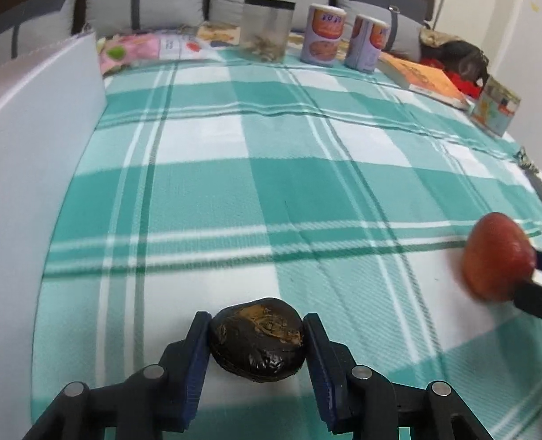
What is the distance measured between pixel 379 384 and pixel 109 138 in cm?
27.9

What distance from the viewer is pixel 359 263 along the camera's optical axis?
168mm

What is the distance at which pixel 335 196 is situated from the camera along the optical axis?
0.673 feet

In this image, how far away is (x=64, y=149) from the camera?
17.1cm

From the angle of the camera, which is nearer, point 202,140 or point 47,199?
point 47,199

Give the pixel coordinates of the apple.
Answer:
(499, 262)

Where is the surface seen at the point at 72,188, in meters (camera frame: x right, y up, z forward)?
(-0.158, 0.030, 0.178)

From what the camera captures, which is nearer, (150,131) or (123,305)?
(123,305)

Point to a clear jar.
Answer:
[268,28]

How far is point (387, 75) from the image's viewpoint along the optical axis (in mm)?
494

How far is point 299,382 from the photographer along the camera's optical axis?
0.383 feet

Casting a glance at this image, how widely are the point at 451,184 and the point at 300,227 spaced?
0.204 m

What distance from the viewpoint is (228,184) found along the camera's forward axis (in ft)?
0.649

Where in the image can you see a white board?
[15,156]

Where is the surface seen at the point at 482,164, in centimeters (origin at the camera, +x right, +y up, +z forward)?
(31.9, 9.3, 31.7)

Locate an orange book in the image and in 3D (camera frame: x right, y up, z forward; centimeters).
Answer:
(423, 76), at (34.4, 33.0, 48.6)

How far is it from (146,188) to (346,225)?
0.479 feet

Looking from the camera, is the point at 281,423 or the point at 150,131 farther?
the point at 150,131

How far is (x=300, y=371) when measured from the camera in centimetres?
12.0

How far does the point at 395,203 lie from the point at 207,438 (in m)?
0.212

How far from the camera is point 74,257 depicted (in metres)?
0.141

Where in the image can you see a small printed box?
(496, 105)

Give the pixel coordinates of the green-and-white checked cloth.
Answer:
(259,187)
